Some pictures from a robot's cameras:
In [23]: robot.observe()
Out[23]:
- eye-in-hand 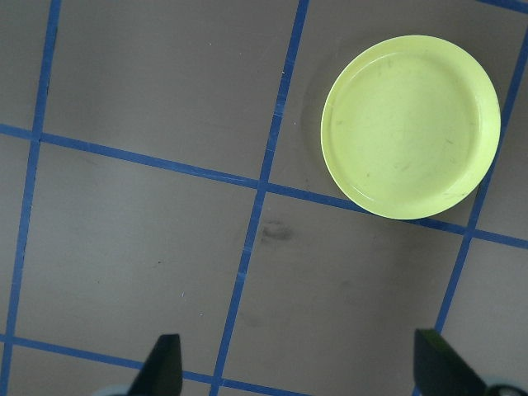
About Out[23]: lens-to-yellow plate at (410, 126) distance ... 40.4 cm
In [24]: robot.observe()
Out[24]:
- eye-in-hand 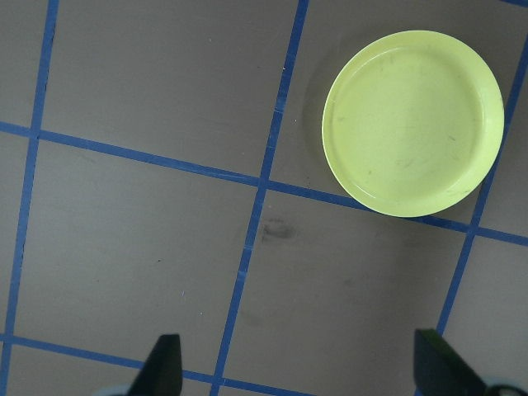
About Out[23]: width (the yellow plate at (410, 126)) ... 18.6 cm
